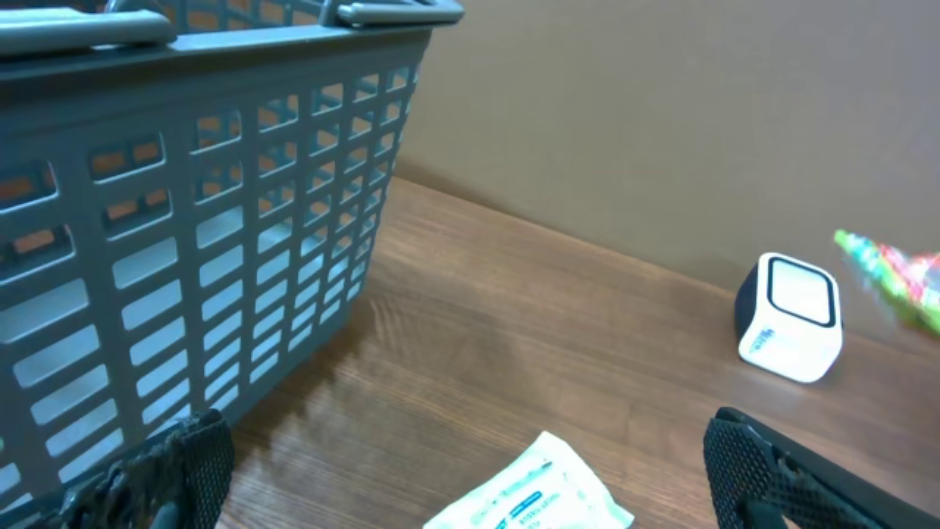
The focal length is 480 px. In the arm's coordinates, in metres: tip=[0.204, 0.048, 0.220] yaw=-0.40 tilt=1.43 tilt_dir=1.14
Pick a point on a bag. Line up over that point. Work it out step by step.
Bag: pixel (893, 276)
Spot straight below the gripper: below the picture
Gap right in the picture ~ 0.340 m
Gap up in the picture ~ 0.233 m
Picture right, in the arm's axes = (cos(yaw), sin(yaw)) = (cos(-0.40), sin(-0.40)) = (0.921, -0.389)
Picture up, in the arm's axes = (-sin(yaw), cos(yaw)) = (0.389, 0.921)
Move = gap right * picture right + gap up * picture up = 0.340 * (0.921, -0.389) + 0.233 * (0.389, 0.921) = (0.404, 0.082) m
Goal = tip + move = (0.204, 0.048) + (0.404, 0.082) = (0.608, 0.130) m
Distance to move = sqrt(0.404**2 + 0.082**2) = 0.412 m
Lined up already (within 0.02 m)? 0.412 >= 0.02, so no
